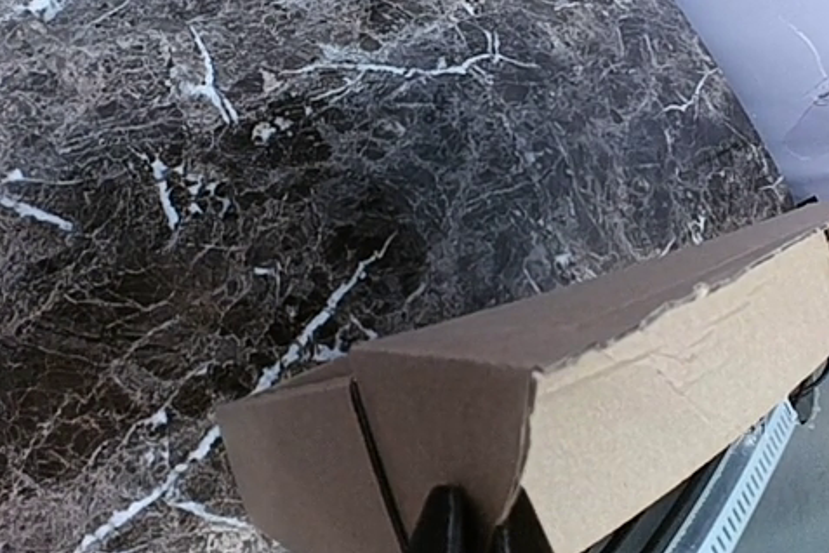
Q: Measure the sideways offset of the cardboard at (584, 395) from the jaws. Tell me briefly.
A: 2.6 cm right to line up with the cardboard.
Q: How much distance separates the camera from the cardboard? Tell me briefly.
A: 14.5 cm from the camera.
